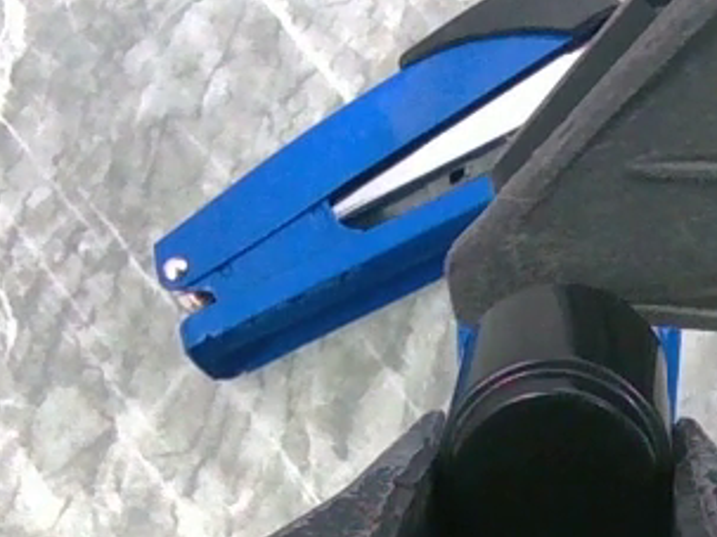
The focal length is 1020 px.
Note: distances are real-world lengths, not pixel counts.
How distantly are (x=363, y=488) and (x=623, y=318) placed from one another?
4.3 cm

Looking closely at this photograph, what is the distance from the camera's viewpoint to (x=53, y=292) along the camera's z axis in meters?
0.30

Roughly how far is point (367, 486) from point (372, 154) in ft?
0.56

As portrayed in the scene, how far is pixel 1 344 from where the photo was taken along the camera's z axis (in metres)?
0.30

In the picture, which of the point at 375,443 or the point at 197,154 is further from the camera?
the point at 197,154

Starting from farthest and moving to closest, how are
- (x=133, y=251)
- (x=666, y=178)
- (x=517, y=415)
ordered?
(x=133, y=251) → (x=666, y=178) → (x=517, y=415)

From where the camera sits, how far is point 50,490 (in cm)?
28.3

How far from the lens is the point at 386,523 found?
0.10 metres

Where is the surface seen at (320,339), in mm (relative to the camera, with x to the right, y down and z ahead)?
(-9, 20, 289)

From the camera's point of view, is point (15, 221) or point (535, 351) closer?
point (535, 351)

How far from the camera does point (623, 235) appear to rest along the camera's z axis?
148 millimetres

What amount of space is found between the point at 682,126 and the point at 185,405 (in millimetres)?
182

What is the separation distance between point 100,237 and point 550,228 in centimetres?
18.1

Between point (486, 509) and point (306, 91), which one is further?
point (306, 91)

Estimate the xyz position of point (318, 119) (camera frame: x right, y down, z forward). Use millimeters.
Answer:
(-10, -43, 309)

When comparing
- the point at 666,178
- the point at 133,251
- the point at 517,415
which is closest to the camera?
the point at 517,415

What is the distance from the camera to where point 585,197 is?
14.8cm

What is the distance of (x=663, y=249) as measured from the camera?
0.15 meters

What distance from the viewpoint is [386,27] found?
31.7 cm

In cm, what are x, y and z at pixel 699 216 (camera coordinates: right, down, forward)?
(4.9, -0.8, 14.3)

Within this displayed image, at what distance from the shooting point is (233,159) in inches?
12.11

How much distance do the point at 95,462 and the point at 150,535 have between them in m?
0.02

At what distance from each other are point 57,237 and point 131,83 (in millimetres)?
49
